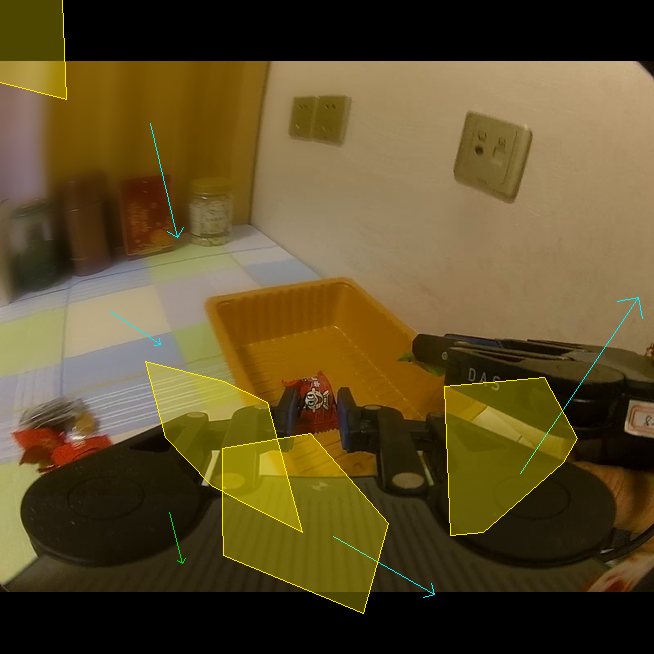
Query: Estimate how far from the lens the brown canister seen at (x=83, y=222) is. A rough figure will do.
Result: roughly 0.42 m
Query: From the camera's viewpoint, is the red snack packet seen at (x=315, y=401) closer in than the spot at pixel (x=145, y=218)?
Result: yep
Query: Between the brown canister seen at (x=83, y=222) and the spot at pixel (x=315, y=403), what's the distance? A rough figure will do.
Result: roughly 0.56 m
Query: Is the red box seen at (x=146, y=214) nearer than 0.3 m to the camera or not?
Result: nope
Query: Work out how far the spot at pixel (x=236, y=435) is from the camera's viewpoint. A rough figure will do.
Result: roughly 0.08 m
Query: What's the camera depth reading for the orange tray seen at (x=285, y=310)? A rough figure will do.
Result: roughly 0.40 m
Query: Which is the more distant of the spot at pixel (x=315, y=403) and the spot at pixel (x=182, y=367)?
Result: the spot at pixel (x=182, y=367)
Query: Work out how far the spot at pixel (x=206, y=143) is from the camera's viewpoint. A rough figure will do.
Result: roughly 0.57 m
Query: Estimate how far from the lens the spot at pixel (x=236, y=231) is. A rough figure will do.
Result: roughly 0.71 m
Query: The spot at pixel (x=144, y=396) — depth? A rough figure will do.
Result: roughly 0.29 m
